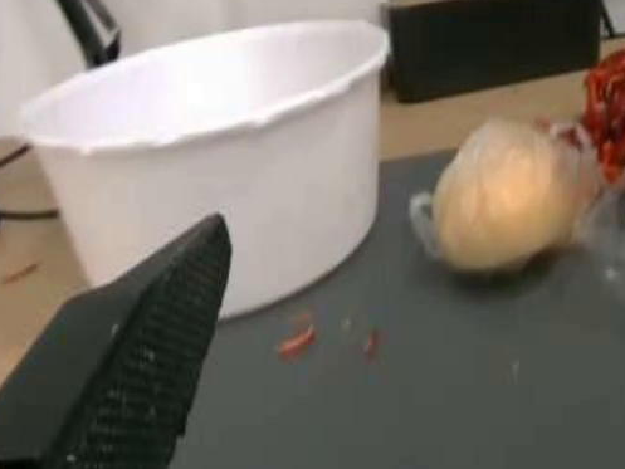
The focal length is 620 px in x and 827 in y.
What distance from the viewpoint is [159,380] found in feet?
0.327

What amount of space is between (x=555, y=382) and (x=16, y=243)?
420mm

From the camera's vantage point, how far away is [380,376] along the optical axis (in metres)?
0.289

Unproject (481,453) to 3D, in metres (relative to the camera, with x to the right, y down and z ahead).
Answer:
(0.067, 0.065, 0.238)

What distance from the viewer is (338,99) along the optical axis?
0.330 meters

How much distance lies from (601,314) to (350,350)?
0.409 feet

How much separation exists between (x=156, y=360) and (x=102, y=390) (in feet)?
0.042

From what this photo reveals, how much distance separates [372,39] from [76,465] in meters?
0.358

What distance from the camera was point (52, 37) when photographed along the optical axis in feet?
2.415

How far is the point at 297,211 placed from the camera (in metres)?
0.341

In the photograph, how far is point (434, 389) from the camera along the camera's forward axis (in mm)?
273

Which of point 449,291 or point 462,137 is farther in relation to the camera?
point 462,137

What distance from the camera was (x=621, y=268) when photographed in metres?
0.284

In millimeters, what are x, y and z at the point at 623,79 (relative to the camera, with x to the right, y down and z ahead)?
(250, -93, 452)

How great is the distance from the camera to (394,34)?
1.942 ft

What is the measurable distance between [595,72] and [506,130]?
0.205m

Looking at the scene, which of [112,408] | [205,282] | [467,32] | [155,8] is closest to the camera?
[112,408]

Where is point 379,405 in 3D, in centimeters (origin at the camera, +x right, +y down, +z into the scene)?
(3.0, 5.6, 27.4)

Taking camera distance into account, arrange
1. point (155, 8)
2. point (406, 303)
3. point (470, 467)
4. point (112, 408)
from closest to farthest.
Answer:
1. point (112, 408)
2. point (470, 467)
3. point (406, 303)
4. point (155, 8)

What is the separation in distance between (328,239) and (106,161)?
12.2cm

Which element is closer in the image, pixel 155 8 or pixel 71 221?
pixel 71 221

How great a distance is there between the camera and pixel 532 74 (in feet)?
1.983

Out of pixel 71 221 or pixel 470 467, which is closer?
pixel 470 467
